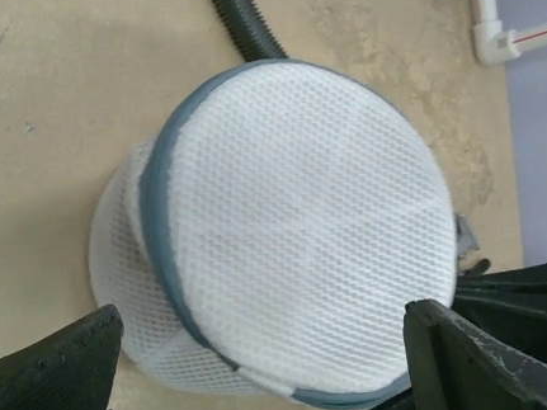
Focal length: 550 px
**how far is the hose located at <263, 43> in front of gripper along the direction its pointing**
262 millimeters

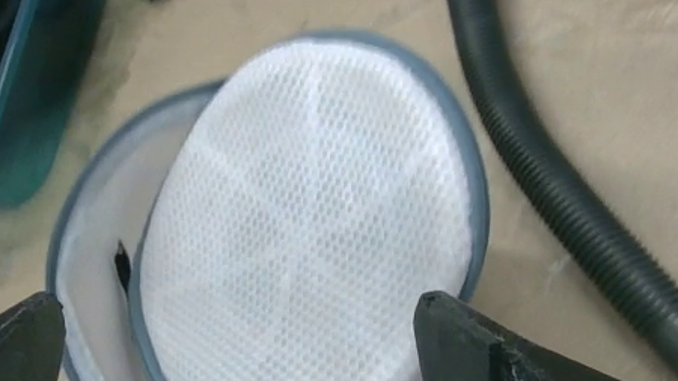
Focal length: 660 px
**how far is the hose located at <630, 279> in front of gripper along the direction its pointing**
68 millimeters

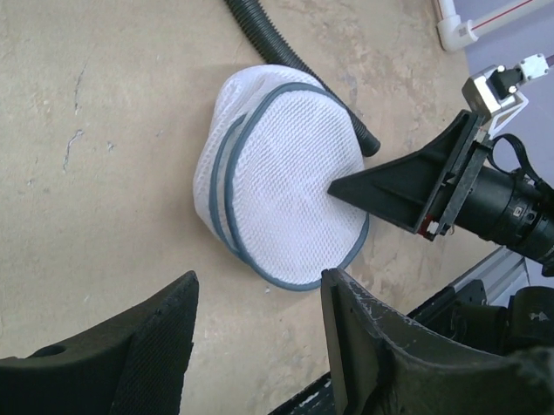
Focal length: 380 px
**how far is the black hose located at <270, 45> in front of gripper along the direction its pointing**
250 millimeters

